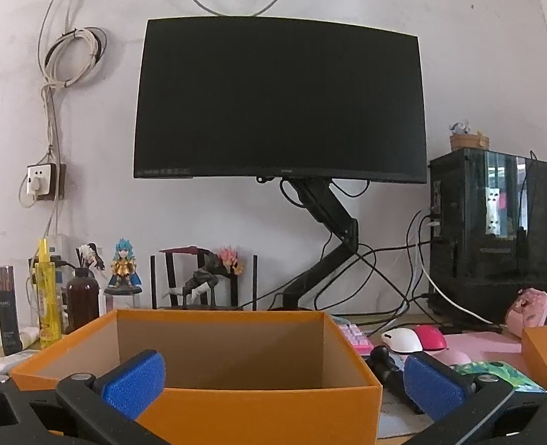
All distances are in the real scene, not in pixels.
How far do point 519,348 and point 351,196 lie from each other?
0.54m

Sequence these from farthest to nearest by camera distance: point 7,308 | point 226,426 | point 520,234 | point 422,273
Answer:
point 422,273, point 520,234, point 7,308, point 226,426

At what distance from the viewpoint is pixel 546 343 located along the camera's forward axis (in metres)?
0.45

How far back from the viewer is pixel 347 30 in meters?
0.71

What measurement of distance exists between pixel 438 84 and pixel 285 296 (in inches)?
29.50

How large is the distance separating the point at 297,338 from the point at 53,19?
1.18 metres

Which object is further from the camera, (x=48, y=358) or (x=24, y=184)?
(x=24, y=184)

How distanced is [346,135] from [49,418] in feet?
2.29

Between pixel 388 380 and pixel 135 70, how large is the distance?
3.114 feet

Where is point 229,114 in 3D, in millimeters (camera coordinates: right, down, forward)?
(-84, -204, 687)

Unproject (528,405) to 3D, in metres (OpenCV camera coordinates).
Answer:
(0.061, 0.042, 0.067)

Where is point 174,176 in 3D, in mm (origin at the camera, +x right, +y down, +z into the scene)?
(-183, -87, 682)

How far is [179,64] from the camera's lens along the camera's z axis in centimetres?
67.8

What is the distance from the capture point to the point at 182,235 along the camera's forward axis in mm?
925

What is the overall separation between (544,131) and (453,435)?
4.334ft

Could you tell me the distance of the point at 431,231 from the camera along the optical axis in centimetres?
94.0

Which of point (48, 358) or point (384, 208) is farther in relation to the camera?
point (384, 208)

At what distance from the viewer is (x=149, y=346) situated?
45.4 centimetres

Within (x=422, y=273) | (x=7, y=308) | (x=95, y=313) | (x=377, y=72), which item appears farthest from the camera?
(x=422, y=273)

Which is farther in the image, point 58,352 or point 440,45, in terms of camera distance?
point 440,45

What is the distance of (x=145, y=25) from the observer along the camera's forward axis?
36.58 inches

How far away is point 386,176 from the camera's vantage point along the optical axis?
716 mm

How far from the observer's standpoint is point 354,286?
3.080 ft
